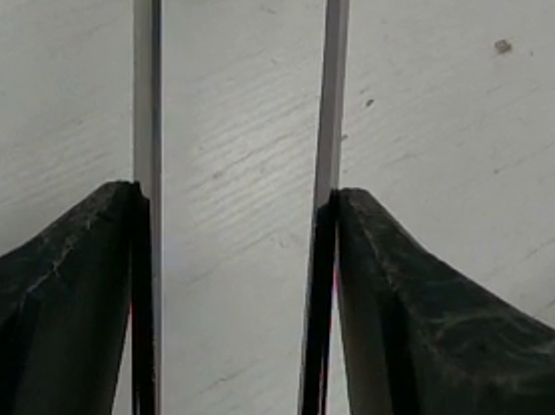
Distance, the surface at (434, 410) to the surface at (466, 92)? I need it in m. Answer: The distance is about 0.22 metres.
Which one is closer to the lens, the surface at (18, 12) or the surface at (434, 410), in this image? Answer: Pretty sure it's the surface at (434, 410).
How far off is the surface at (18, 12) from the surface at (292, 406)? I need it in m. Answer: approx 0.15 metres
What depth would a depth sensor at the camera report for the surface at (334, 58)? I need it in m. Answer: It's 0.26 metres away.
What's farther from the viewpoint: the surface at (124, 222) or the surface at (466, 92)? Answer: the surface at (466, 92)
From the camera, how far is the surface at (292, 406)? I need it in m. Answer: Roughly 0.25 metres.
